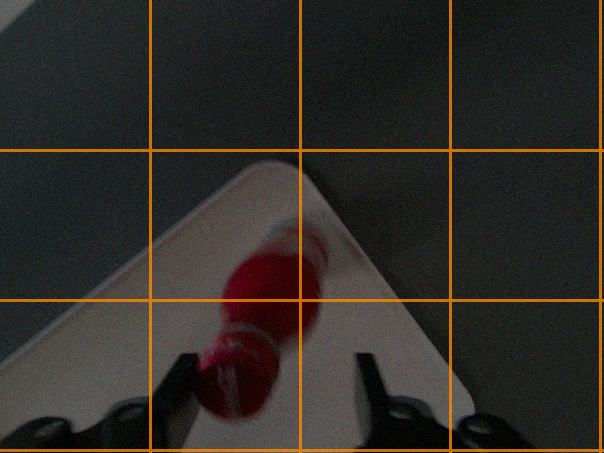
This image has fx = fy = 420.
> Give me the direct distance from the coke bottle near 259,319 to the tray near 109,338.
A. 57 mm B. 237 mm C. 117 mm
B. 237 mm
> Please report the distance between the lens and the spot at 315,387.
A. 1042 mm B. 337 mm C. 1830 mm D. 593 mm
B. 337 mm
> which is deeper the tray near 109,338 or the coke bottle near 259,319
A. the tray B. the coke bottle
A. the tray
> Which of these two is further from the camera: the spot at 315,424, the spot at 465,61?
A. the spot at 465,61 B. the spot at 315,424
B. the spot at 315,424
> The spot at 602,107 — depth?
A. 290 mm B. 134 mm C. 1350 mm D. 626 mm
A. 290 mm
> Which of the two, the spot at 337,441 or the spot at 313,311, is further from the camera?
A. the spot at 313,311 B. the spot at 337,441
B. the spot at 337,441
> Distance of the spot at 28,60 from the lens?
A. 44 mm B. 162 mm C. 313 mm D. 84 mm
C. 313 mm
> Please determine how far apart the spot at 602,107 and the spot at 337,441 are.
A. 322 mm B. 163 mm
A. 322 mm
